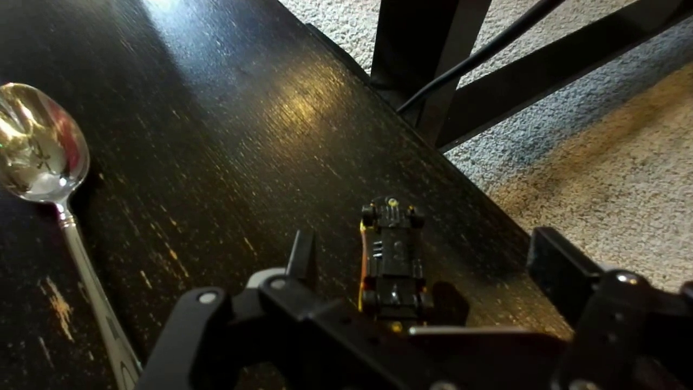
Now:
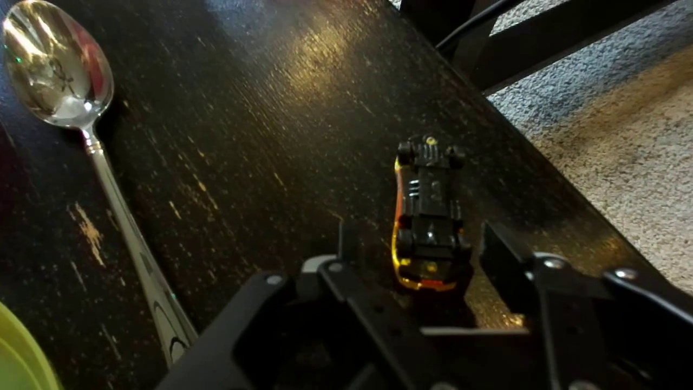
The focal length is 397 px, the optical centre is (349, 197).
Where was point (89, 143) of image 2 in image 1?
[62, 217]
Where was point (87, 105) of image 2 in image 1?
[62, 181]
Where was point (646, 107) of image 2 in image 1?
[612, 148]
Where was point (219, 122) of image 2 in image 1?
[191, 190]
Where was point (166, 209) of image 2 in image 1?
[137, 279]
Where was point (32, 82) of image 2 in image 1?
[10, 163]
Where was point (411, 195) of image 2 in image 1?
[375, 256]
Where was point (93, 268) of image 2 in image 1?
[62, 344]
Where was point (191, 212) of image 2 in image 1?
[162, 281]
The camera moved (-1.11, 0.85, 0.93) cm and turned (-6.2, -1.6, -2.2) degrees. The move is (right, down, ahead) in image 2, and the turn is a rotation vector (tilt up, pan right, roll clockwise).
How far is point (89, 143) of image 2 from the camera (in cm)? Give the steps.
In image 1: (62, 217)
Lens distortion: small
Without the rotation = (62, 217) rotated by (6.2, 1.6, 2.2) degrees = (78, 163)
Disparity in y = 163 - 143 = 20 px
Pixels from centre = 163 - 197 = -34 px
Depth = (focal length × move down - pixels from centre × move ahead) / disparity = (397 × 0.85 - (-34) × 0.93) / 20 = (337.45 - (-31.62)) / 20 = 369.07 / 20 = 18.5 cm
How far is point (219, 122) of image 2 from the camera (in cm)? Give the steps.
In image 1: (191, 190)
Lens distortion: small
Without the rotation = (191, 190) rotated by (6.2, 1.6, 2.2) degrees = (204, 141)
Disparity in y = 141 - 122 = 19 px
Pixels from centre = 141 - 197 = -56 px
Depth = (focal length × move down - pixels from centre × move ahead) / disparity = (397 × 0.85 - (-56) × 0.93) / 19 = (337.45 - (-52.08)) / 19 = 389.53 / 19 = 20.5 cm
